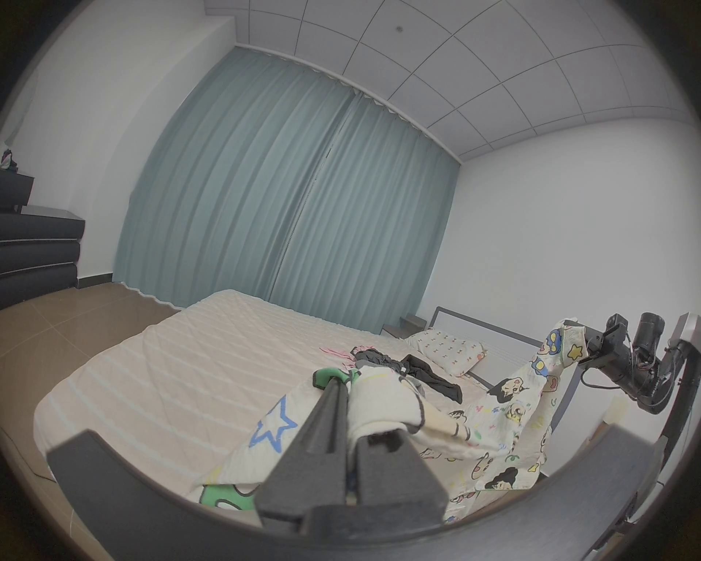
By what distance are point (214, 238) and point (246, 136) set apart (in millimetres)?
987

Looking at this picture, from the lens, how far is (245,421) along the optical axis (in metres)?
0.346

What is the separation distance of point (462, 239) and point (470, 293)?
663 mm

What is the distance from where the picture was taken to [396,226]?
199.4cm

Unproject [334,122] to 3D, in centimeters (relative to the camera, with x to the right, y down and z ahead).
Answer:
(-15.5, -161.8, 160.2)

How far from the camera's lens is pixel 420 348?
153.3cm

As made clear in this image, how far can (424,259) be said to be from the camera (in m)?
2.188

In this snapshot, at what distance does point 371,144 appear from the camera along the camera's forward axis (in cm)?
177.5

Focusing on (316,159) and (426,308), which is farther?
(426,308)

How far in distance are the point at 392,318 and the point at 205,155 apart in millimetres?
2555

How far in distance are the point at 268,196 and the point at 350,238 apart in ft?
2.825

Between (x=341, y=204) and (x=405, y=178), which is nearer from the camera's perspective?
(x=341, y=204)

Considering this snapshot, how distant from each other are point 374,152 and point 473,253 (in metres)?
1.498

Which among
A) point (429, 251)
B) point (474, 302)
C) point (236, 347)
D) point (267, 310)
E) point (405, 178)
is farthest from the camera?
point (429, 251)

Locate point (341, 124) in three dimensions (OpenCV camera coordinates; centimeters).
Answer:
(-8.0, -161.7, 162.5)

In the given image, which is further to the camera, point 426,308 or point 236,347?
point 426,308

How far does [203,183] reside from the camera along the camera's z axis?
130.7 cm

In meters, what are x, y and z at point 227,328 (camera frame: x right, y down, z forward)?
(-0.555, 0.221, 0.757)

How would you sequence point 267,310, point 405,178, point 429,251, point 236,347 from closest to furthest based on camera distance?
point 236,347, point 267,310, point 405,178, point 429,251

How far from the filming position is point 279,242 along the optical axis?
161.7cm

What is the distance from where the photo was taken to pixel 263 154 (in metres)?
1.442

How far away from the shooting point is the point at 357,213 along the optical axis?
5.999 ft

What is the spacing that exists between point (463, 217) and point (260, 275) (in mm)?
2292
